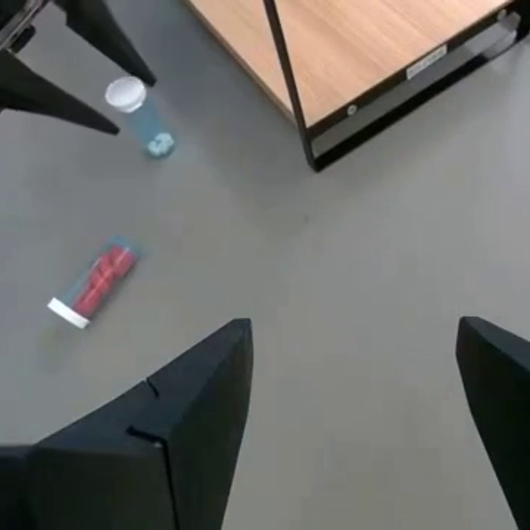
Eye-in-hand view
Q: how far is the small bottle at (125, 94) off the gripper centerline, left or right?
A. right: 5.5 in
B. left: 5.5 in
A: B
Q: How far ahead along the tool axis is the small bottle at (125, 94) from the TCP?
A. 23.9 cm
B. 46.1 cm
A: A
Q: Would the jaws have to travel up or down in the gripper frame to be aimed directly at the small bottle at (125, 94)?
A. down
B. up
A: B
